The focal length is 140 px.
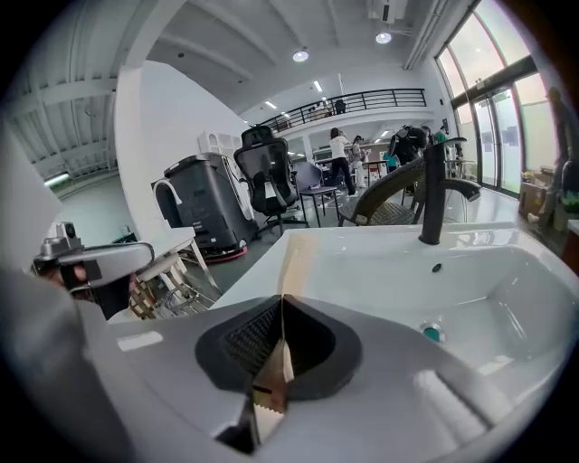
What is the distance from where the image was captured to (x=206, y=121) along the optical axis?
2.15m

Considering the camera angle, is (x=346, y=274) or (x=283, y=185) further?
(x=283, y=185)

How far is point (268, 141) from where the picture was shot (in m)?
1.08

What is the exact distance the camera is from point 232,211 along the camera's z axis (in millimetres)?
1270

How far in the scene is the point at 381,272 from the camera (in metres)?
0.18

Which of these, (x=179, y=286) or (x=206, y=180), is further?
(x=206, y=180)

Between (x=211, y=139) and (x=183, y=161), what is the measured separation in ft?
5.53

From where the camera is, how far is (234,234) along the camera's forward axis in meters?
1.24

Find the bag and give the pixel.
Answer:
(293, 262)

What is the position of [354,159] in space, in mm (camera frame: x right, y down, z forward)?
(1988, -2014, 3517)

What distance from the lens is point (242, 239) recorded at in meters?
1.35

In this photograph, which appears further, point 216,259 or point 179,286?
point 216,259

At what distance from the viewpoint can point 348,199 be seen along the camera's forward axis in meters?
2.60

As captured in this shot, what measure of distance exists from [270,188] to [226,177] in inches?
18.23

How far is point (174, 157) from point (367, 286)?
2.69m

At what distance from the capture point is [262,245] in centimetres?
143.5

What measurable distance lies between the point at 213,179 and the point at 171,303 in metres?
1.16

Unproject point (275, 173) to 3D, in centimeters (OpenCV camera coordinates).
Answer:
(-10.1, -52.4, 124.2)
